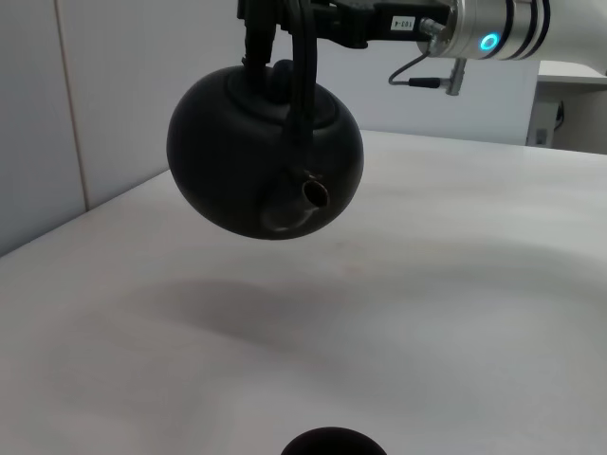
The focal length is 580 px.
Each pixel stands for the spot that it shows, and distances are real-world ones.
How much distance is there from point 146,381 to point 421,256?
0.841 feet

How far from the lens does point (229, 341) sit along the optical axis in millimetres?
385

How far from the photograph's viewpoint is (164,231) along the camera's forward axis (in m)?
0.545

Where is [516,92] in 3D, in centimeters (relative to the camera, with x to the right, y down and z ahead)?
(29.4, -18.5, 78.1)

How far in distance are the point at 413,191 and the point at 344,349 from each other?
303mm

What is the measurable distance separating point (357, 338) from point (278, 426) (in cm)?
9.5

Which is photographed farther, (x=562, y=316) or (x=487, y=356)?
(x=562, y=316)

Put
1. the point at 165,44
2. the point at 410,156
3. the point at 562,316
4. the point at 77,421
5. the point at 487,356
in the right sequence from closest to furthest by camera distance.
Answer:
1. the point at 77,421
2. the point at 487,356
3. the point at 562,316
4. the point at 165,44
5. the point at 410,156

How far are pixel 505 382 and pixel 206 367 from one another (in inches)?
7.16

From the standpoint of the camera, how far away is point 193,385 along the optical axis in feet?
1.135

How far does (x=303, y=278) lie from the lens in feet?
1.519

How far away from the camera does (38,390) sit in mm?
342

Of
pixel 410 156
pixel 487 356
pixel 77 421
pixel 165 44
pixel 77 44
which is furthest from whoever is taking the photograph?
pixel 410 156

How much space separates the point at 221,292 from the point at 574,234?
329 millimetres

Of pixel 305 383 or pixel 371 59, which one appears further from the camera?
pixel 371 59

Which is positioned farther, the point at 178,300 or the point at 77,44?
the point at 77,44

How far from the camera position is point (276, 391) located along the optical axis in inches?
13.41

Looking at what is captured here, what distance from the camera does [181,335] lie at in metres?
0.392

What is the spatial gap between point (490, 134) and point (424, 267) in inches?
16.19

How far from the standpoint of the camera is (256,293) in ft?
1.448

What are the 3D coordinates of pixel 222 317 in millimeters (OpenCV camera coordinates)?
(-53, 62, 413)

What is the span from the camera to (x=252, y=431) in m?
0.311

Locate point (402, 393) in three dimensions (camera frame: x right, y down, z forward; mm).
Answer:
(62, 96, 339)
